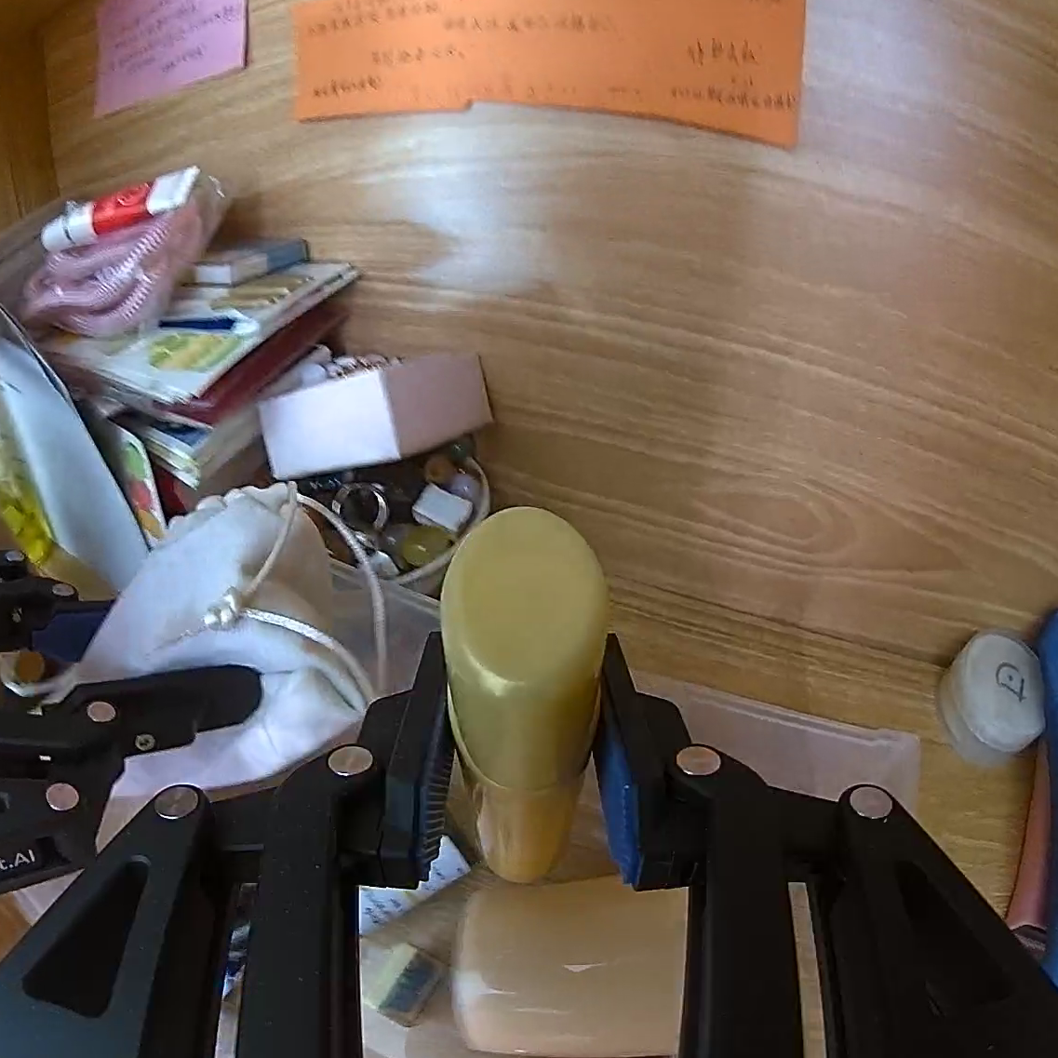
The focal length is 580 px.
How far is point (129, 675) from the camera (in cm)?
11.4
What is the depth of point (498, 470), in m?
0.280
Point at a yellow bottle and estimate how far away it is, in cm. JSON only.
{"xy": [527, 638], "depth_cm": 8.1}
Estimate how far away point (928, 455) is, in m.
0.188
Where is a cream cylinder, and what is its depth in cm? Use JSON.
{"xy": [573, 964], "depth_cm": 10.6}
